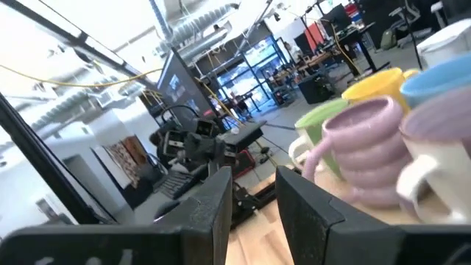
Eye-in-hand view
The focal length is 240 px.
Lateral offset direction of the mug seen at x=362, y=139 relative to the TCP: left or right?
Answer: right
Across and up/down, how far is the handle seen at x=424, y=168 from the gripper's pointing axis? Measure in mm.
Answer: 135mm right, then 33mm down
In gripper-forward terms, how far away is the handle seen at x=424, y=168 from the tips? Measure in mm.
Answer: 64mm
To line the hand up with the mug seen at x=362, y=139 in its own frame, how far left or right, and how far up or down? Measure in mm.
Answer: 129mm right, then 41mm down
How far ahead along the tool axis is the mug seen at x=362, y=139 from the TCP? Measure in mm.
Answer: 144mm
